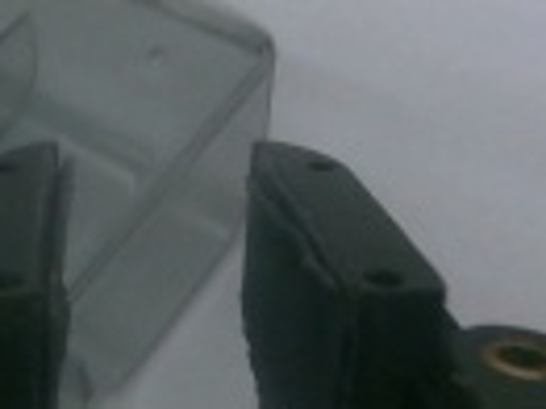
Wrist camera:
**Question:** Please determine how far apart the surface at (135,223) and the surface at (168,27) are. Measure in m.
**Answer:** 0.046 meters

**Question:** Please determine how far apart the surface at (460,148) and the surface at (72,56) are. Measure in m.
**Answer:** 0.092 meters

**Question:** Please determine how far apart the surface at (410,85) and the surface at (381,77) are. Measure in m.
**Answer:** 0.007 meters

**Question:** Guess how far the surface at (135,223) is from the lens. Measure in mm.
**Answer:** 142 millimeters

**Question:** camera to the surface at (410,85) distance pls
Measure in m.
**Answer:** 0.220 meters

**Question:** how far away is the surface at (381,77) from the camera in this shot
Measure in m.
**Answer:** 0.221 meters

